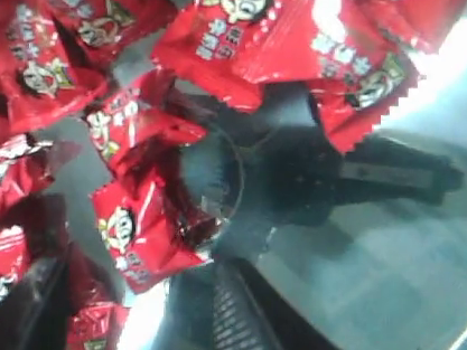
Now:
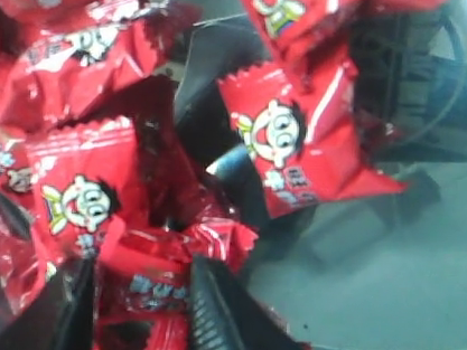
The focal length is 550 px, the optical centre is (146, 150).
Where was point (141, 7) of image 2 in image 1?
[31, 146]
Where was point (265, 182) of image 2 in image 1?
[117, 266]
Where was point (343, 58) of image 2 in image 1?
[154, 175]
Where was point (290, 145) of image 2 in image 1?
[128, 237]
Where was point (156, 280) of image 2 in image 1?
out of view
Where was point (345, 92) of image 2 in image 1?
[158, 197]
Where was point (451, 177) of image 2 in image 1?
[254, 254]
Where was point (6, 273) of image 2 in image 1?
out of view
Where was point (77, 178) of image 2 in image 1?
out of view
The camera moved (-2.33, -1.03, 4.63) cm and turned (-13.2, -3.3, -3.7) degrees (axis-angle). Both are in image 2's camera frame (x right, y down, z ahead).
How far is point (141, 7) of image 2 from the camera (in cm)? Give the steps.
Same point in image 1: (31, 146)
Lens distortion: small
Without the rotation = (31, 146) rotated by (13.2, 3.3, 3.7) degrees = (66, 11)
Parallax in x = 66 - 141 = -75 px
Pixels from centre = 66 - 146 = -80 px
Depth = (focal length · move right - pixels from centre · move ahead) / parallax = (550 · (-2.33) - (-80) · 4.63) / (-75) = (-1281.5 - (-370.4)) / (-75) = -911.1 / (-75) = 12.1 cm
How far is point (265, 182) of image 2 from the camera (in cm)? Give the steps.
Same point in image 1: (117, 266)
Lens distortion: small
Without the rotation = (117, 266) rotated by (13.2, 3.3, 3.7) degrees = (146, 137)
Parallax in x = 146 - 265 = -119 px
Pixels from centre = 146 - 146 = 0 px
Depth = (focal length · move right - pixels from centre · move ahead) / parallax = (550 · (-2.33) - 0 · 4.63) / (-119) = (-1281.5 - 0) / (-119) = -1281.5 / (-119) = 10.8 cm
